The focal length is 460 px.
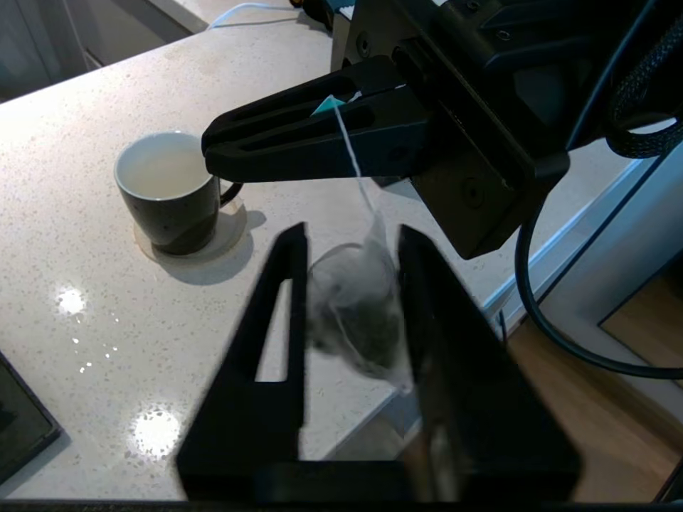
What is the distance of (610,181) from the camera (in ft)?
1.923

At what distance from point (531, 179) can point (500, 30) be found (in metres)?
0.053

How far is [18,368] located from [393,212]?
1.272 feet

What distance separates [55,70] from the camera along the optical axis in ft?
5.306

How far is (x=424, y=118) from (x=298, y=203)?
1.209 feet

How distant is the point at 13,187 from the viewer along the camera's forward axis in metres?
0.480

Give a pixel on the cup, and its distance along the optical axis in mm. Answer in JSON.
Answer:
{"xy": [171, 192], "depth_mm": 402}

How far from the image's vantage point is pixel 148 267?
17.41 inches

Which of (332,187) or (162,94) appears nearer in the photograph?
(332,187)

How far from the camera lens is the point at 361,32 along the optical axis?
0.189 meters

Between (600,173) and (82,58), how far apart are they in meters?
1.428

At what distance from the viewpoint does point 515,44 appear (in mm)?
145

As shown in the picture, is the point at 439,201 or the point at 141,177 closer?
the point at 439,201

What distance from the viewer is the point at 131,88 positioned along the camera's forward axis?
598 millimetres

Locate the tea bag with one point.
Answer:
(359, 320)

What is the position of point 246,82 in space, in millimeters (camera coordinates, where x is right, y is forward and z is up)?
(-133, 628, 239)

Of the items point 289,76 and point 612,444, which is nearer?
point 289,76

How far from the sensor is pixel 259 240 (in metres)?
0.477

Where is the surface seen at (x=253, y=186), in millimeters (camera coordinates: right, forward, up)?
(-102, 522, 80)
